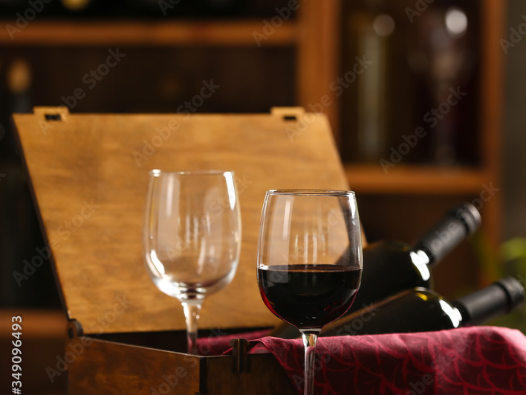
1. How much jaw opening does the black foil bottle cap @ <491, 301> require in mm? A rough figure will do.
Looks like 24 millimetres.
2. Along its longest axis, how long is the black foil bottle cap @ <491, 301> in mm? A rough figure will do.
54 millimetres.
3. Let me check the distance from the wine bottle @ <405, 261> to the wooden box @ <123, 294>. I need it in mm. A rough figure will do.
About 237 millimetres apart.
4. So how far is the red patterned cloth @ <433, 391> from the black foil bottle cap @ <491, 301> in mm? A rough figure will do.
Roughly 116 millimetres.
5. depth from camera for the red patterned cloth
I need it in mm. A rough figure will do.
Estimated at 980 millimetres.
